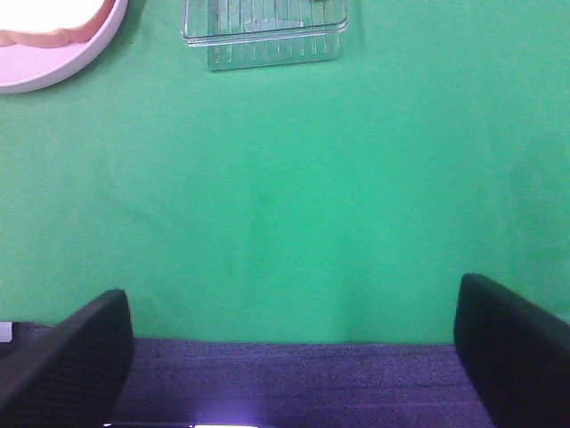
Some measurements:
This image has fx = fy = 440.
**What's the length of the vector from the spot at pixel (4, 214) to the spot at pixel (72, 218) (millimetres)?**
Estimated: 59 mm.

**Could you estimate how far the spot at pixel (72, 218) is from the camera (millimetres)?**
Its depth is about 363 mm.

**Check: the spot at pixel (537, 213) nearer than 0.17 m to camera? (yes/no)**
no

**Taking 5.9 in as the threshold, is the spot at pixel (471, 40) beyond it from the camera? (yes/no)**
yes

